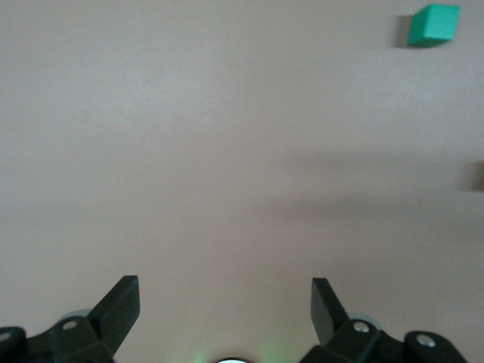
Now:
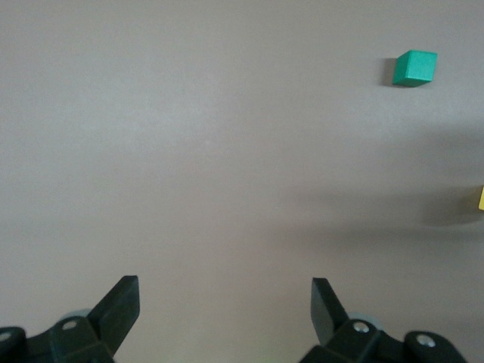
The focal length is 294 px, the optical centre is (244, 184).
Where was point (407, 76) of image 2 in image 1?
[424, 34]
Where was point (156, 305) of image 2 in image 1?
[163, 289]
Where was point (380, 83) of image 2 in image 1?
[393, 44]
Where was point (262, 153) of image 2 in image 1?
[265, 127]
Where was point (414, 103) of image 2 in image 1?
[431, 65]
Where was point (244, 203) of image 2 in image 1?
[249, 182]
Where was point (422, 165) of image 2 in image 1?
[438, 134]
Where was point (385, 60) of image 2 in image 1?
[400, 18]
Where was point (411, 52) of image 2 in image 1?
[429, 7]
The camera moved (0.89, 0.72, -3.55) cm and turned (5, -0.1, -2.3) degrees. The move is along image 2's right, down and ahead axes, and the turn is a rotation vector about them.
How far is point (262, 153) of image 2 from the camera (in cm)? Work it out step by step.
Match in image 1: (265, 127)
Lens distortion: small
With the camera's turn undone = (265, 127) rotated by (-5, 0.1, 2.3) degrees = (267, 154)
Disparity in x = 267 - 262 = 5 px, too small to triangulate
Depth by eye: about 58.8 cm
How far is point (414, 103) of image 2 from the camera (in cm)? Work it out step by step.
Match in image 1: (431, 65)
Lens distortion: small
With the camera's turn undone = (431, 65) rotated by (-5, 0.1, 2.3) degrees = (430, 101)
Disparity in x = 430 - 414 = 16 px
Pixels from centre = 430 - 244 = 186 px
Depth = (focal length * move right - pixels from centre * move ahead) / disparity = (294 * 0.89 - 186 * (-3.55)) / 16 = (261.66 - (-660.3)) / 16 = 921.96 / 16 = 57.6 cm
